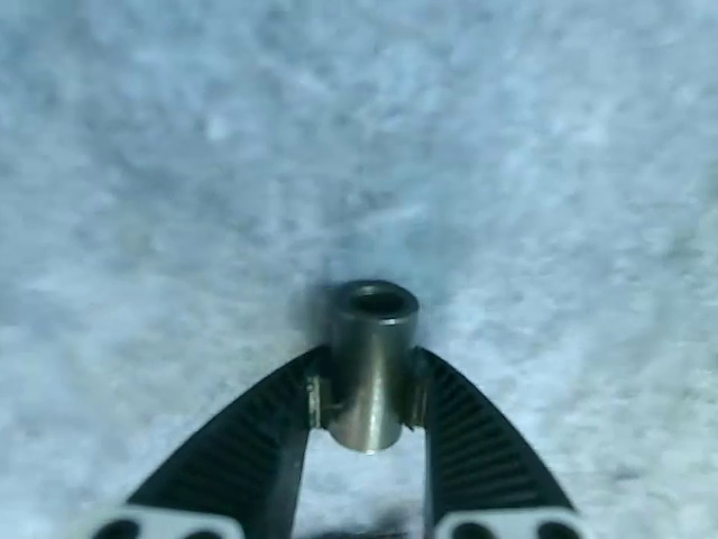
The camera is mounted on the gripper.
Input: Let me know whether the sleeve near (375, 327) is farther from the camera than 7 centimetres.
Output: yep
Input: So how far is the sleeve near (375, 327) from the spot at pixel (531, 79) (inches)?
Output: around 2.1 inches
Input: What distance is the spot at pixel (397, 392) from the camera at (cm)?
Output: around 10.8 centimetres
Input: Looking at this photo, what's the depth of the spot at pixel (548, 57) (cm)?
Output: around 9.1 centimetres
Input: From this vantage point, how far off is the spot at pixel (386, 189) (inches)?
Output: around 4.0 inches
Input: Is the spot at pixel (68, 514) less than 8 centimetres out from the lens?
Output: nope
